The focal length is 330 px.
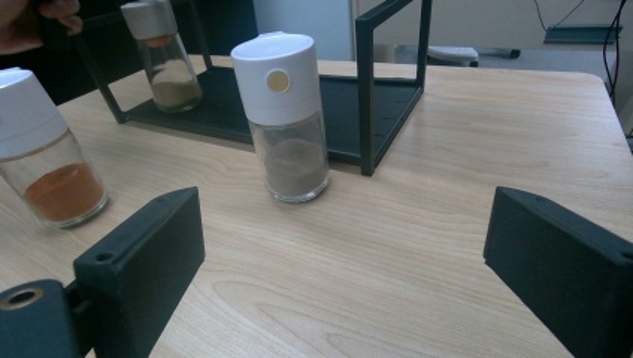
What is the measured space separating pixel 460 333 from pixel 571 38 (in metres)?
1.56

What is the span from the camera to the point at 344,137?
1.174 ft

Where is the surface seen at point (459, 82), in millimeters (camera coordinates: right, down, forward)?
(206, -140, 468)

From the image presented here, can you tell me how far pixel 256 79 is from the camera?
216 mm

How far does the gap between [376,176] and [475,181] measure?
0.09m

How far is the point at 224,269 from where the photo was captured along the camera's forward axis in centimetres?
24.8

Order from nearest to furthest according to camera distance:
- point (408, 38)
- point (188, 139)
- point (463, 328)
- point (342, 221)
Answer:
point (463, 328) → point (342, 221) → point (188, 139) → point (408, 38)

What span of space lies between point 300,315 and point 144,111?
41.5 cm

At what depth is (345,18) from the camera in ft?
5.40

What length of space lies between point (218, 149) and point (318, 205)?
16.5 centimetres

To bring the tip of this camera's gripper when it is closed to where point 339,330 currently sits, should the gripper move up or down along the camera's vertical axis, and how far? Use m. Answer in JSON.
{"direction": "down", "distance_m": 0.087}

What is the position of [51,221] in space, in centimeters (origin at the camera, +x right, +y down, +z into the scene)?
(-23.5, 3.8, 28.6)

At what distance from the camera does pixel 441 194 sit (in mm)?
286

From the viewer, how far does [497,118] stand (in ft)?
1.23

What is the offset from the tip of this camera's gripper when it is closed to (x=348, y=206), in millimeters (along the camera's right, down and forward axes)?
(20, 18, 177)

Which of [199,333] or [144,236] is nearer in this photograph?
[144,236]

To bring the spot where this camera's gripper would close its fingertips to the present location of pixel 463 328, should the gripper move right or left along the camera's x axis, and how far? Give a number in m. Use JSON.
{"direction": "right", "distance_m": 0.078}

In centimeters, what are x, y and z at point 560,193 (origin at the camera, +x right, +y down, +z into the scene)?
(20.1, 1.1, 26.6)

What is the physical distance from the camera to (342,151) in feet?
1.08

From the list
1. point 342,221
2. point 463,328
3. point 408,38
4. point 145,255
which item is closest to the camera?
point 145,255

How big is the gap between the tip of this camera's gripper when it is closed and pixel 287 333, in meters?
0.13

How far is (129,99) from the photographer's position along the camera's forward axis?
58.6cm

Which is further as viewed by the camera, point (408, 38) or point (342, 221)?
point (408, 38)

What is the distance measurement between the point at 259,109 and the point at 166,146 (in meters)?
0.24

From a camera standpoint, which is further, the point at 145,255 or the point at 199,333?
the point at 199,333

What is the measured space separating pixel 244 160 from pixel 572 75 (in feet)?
1.49

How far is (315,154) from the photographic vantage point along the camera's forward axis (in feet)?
0.85
